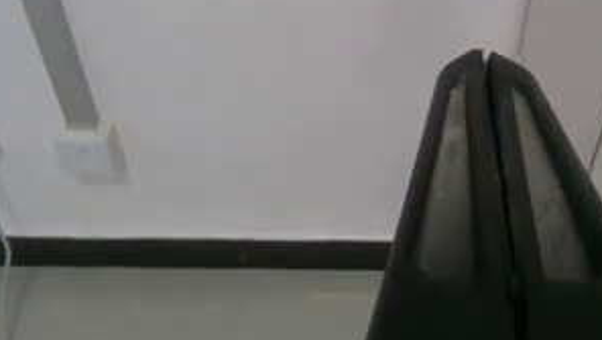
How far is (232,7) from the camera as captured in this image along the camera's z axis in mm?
373

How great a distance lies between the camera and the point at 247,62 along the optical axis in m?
0.398

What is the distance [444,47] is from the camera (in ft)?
1.228

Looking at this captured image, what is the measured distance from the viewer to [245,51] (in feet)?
1.290

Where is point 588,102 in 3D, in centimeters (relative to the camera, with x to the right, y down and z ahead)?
(11.4, -2.6, 24.9)

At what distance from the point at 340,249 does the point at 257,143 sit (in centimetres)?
11.3

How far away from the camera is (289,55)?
15.39 inches

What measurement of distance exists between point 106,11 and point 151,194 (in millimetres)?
144

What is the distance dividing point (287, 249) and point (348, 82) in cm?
15.8

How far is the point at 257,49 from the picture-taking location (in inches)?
15.39

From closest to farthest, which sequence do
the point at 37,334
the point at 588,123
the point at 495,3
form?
the point at 588,123
the point at 495,3
the point at 37,334

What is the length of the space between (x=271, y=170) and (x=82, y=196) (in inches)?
5.18

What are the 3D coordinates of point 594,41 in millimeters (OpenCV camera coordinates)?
(112, -49, 237)

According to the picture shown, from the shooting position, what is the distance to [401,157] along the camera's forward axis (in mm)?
439

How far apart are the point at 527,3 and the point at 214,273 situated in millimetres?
310

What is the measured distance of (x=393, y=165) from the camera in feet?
1.462

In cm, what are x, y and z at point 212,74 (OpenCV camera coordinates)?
(-5.0, -5.7, 40.6)

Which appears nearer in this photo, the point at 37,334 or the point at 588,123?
the point at 588,123

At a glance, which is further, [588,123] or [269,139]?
[269,139]

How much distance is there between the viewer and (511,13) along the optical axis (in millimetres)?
352

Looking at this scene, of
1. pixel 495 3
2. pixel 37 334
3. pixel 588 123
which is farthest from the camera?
pixel 37 334

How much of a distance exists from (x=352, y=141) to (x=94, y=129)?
0.158m
